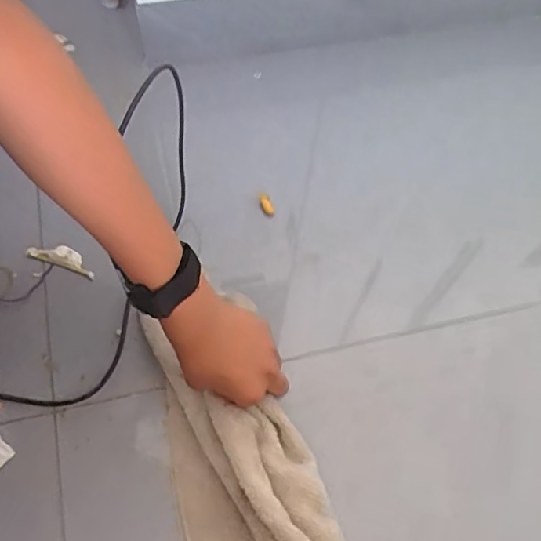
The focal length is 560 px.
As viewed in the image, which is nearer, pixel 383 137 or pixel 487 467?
pixel 487 467

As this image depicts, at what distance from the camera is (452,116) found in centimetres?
97.9

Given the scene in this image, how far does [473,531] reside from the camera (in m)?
0.539

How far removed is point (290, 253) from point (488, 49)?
0.484m

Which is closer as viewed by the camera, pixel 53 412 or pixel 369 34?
pixel 53 412

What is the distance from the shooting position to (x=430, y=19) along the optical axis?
0.802 m

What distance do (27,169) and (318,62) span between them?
19.41 inches

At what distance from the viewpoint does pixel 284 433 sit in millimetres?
549

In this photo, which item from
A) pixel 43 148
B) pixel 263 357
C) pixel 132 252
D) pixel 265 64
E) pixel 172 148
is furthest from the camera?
pixel 265 64

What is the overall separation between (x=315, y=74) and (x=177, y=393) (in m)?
0.463

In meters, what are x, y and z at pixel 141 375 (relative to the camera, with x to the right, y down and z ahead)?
(-0.133, 0.109, 0.578)

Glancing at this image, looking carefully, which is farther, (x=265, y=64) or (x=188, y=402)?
(x=265, y=64)

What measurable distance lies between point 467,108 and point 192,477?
76.6 centimetres

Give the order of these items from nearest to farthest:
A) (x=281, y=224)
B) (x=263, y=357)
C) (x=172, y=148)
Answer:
(x=263, y=357)
(x=172, y=148)
(x=281, y=224)

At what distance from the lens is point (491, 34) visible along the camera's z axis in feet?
2.730

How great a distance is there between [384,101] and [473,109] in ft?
0.869

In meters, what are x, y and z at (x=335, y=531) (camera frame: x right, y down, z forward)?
(0.060, 0.238, 0.508)

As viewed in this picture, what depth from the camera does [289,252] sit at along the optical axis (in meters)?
0.664

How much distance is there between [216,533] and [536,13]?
31.85 inches

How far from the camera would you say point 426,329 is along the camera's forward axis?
0.607 m

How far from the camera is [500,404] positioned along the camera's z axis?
57.3 cm

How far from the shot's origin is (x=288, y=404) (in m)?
0.574

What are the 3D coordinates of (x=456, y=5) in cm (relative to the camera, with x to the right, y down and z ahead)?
(25.9, -37.0, 77.8)
